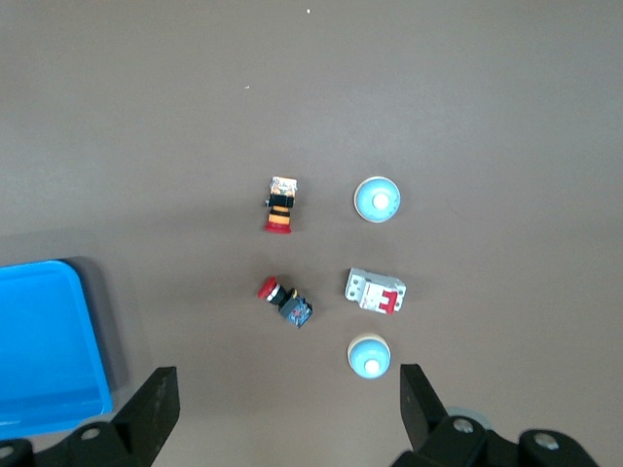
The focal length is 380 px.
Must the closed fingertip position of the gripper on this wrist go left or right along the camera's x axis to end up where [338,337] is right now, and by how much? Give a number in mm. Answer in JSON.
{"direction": "right", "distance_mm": 49}

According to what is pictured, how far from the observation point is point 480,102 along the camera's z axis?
518 mm

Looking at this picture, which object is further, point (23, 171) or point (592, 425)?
point (592, 425)

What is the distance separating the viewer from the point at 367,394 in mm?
596

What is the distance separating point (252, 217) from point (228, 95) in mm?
172

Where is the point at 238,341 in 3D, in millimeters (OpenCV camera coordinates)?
(-115, 165, 581)

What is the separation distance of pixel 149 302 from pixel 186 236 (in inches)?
4.67

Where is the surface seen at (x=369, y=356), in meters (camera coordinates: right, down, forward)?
(0.081, 0.177, 0.548)

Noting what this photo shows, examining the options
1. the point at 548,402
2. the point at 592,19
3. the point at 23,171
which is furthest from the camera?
the point at 548,402

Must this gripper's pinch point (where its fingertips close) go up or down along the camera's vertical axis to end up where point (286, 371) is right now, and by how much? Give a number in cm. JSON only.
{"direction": "down", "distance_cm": 15.4}

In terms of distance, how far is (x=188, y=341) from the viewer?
0.581 metres

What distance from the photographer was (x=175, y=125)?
52.6 centimetres

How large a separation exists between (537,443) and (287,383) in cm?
54.0

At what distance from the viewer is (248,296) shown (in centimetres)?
56.8

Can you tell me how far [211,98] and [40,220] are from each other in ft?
1.018

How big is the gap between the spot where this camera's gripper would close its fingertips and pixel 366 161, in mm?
413

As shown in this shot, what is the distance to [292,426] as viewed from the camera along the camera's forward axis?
0.606 meters

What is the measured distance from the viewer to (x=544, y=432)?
0.320 feet

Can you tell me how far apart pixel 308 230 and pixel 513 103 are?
336 mm

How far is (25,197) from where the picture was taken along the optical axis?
0.542 meters

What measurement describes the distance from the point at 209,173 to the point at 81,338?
1.072ft

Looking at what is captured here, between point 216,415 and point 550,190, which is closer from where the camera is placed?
point 550,190

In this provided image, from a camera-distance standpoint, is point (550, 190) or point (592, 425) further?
point (592, 425)

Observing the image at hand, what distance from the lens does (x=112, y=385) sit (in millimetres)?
594

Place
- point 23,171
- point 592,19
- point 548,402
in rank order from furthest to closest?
point 548,402 > point 23,171 > point 592,19

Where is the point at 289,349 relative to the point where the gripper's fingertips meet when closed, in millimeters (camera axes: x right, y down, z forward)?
(-27, 118, 419)

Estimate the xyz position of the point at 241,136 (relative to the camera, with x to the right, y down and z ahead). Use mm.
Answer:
(-101, -138, 528)
